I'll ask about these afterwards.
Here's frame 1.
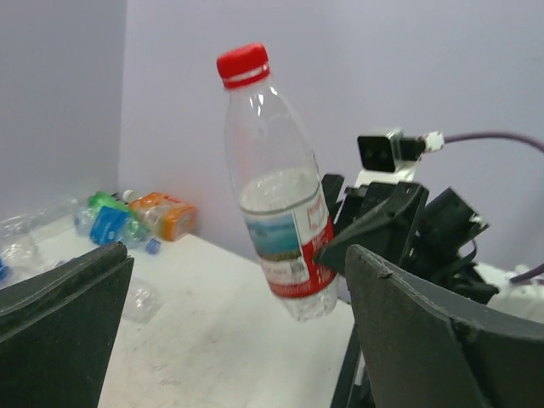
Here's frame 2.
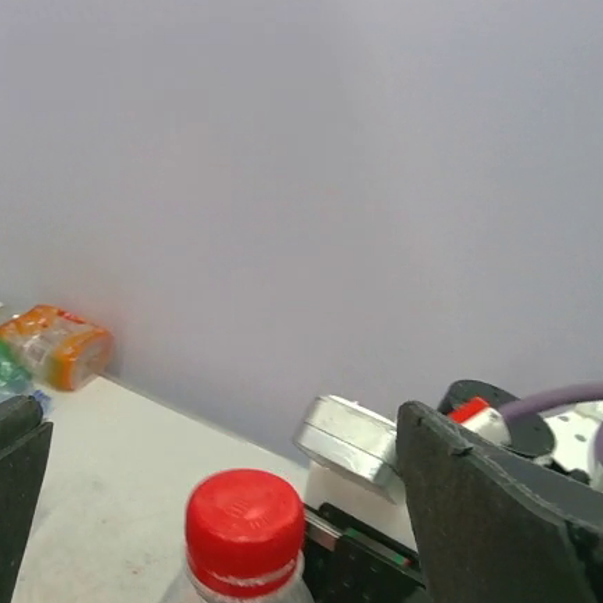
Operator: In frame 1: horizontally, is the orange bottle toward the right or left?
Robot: left
